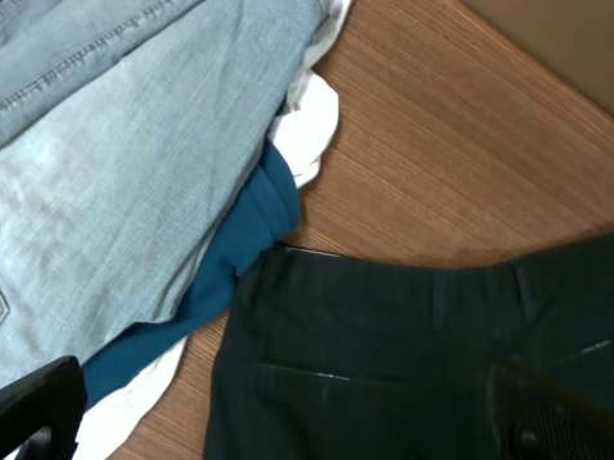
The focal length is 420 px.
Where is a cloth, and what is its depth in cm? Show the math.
Location: (45, 249)
Endpoints: (9, 43), (146, 321)
Span in pixels = √((146 − 9)² + (321 − 43)²) = 310 px
Physical span ≈ 22.4 cm
Distance = focal length × physical span / span in pixels = 420 × 22.4 / 310 = 30.3 cm
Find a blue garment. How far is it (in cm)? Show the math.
Location: (264, 215)
Endpoints: (109, 393), (290, 172)
Span in pixels = √((290 − 109)² + (393 − 172)²) = 286 px
Physical span ≈ 21.0 cm
Distance = focal length × physical span / span in pixels = 420 × 21.0 / 286 = 30.8 cm
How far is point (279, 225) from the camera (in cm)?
30.8
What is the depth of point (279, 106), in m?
0.32
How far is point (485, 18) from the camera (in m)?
0.37
